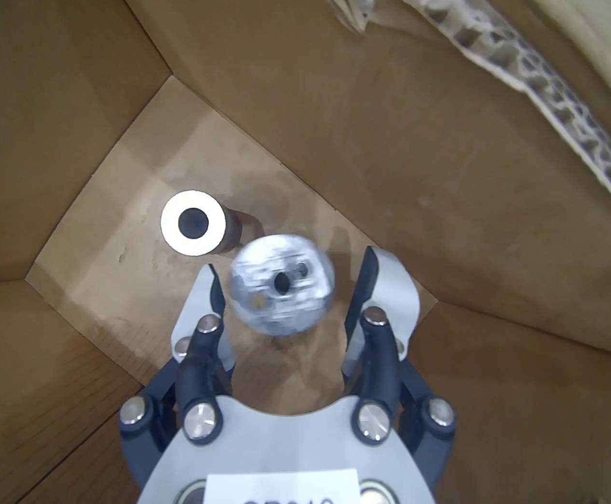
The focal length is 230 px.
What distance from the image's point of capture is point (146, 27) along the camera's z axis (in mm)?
129

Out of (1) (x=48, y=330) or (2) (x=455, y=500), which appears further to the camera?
(1) (x=48, y=330)

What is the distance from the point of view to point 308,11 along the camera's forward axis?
5.8 centimetres

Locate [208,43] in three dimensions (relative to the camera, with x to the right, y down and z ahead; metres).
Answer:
(-0.047, -0.099, 0.104)

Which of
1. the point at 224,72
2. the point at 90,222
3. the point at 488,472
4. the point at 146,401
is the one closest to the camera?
the point at 146,401

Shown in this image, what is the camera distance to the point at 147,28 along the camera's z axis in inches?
5.16

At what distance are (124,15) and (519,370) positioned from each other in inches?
11.35

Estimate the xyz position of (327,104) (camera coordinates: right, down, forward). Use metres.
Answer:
(0.008, -0.055, 0.087)

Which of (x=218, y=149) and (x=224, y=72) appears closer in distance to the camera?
(x=224, y=72)

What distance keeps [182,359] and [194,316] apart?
19mm

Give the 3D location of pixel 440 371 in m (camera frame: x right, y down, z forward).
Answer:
(0.085, 0.077, 0.146)

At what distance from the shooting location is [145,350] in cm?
18.6

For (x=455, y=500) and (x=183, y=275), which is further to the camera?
(x=183, y=275)

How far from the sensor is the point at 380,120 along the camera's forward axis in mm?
76

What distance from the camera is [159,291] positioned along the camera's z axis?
18.5cm

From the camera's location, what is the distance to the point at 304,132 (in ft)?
0.387

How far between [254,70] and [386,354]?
0.410 ft

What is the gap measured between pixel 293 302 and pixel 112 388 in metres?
0.158

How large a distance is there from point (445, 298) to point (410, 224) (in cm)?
9.3

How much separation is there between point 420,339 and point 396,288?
0.375 ft

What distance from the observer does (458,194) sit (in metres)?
0.079

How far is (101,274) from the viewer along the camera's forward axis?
0.596 ft

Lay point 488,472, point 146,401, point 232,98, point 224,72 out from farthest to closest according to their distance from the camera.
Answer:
1. point 232,98
2. point 224,72
3. point 488,472
4. point 146,401
